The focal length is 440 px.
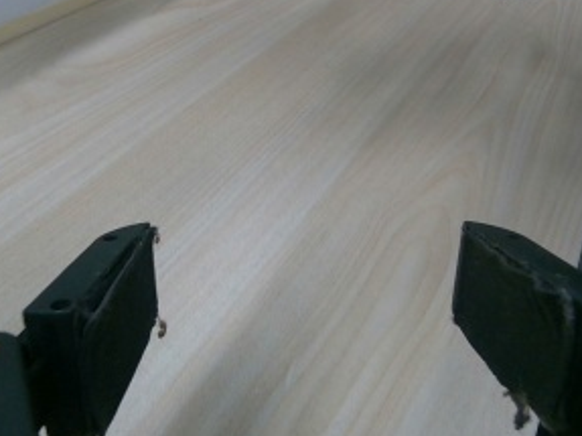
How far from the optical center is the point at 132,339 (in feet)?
0.259

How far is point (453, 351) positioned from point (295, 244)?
2.79 inches

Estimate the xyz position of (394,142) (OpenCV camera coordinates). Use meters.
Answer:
(0.052, -0.038, 0.226)

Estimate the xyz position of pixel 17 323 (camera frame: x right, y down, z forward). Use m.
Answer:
(-0.090, 0.035, 0.140)

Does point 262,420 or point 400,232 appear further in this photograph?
point 400,232

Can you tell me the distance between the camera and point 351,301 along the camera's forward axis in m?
0.168

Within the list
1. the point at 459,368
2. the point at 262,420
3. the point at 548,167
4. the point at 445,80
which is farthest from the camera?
the point at 445,80

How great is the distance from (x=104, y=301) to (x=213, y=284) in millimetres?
94

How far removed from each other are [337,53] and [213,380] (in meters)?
0.201

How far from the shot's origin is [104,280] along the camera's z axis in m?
0.070

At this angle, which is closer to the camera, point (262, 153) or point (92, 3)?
point (262, 153)

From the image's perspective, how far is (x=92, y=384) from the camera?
0.064m

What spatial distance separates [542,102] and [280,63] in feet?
0.529

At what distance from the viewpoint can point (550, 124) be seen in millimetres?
260

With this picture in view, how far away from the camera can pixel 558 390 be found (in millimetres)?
70

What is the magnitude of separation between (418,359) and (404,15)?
0.794ft

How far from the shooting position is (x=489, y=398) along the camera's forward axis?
6.13 inches

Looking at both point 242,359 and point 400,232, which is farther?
point 400,232

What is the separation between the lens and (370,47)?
274mm

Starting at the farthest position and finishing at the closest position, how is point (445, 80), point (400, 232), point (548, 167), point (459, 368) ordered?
1. point (445, 80)
2. point (548, 167)
3. point (400, 232)
4. point (459, 368)

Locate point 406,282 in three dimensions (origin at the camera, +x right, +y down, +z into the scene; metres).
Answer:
(0.046, 0.026, 0.177)

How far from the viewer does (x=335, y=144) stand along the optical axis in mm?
217

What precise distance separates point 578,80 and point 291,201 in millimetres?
230
